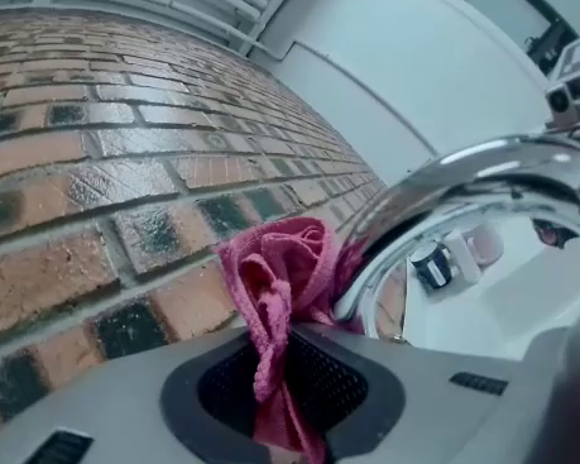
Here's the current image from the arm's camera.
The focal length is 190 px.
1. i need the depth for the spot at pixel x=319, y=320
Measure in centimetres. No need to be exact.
10 centimetres, roughly.
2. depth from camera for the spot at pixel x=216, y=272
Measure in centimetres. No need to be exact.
Approximately 14 centimetres.
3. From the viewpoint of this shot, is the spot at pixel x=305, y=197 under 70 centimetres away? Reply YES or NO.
YES
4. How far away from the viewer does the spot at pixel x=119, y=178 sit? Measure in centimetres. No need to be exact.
Maybe 12 centimetres.
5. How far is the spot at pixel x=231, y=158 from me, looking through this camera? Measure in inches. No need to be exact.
10 inches.
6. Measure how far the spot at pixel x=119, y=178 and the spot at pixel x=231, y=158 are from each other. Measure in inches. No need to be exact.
Around 6 inches, point to point.
